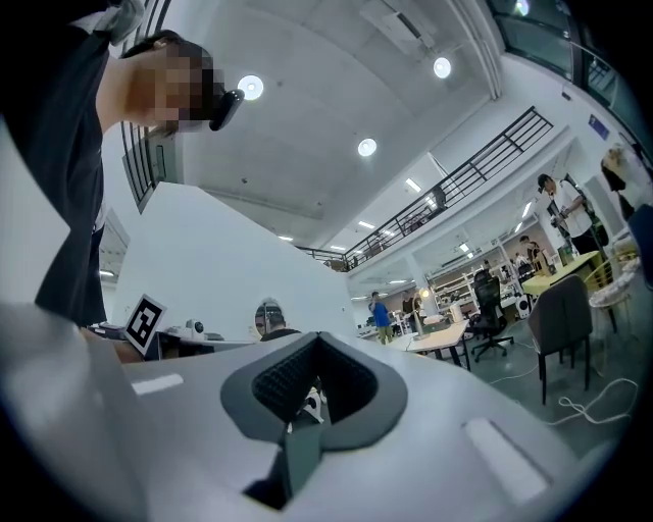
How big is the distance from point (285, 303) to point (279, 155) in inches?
180.96

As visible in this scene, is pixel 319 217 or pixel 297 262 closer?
pixel 297 262

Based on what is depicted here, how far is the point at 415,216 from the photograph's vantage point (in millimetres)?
3900

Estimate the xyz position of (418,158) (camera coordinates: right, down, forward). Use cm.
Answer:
(292.7, -304.9, 375.2)

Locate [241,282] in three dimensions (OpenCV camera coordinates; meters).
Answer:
(-1.194, 0.352, 2.137)

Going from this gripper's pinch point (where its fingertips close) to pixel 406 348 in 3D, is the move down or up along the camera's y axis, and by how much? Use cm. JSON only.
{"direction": "down", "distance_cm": 59.8}

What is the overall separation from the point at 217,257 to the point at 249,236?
67.5 cm

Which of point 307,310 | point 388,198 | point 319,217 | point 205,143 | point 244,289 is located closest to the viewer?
point 244,289

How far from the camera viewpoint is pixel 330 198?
6.240 meters

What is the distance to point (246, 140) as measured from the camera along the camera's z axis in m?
3.729

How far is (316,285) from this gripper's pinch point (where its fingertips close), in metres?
2.921

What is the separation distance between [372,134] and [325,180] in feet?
7.585

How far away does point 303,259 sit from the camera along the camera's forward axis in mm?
3062

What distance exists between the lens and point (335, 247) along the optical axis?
358.30 inches

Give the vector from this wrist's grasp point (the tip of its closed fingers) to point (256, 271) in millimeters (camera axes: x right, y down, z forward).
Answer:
(-1034, 146, 2255)

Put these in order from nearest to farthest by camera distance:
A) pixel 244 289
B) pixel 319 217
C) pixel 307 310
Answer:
pixel 244 289, pixel 307 310, pixel 319 217

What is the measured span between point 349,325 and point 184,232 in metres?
3.391

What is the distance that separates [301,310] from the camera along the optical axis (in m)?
2.560

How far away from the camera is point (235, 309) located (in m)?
1.939

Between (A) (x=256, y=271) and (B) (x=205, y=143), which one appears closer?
(A) (x=256, y=271)

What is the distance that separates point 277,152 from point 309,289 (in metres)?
4.393

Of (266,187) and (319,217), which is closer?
(266,187)

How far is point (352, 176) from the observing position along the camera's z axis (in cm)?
539.0

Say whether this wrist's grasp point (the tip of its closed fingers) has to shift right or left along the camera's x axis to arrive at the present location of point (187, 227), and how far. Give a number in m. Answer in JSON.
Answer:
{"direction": "left", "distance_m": 2.042}

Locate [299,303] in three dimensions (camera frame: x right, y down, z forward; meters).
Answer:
(-0.387, 0.761, 2.599)

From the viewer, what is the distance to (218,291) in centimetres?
189.5

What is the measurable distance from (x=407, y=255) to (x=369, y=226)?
4.217 metres
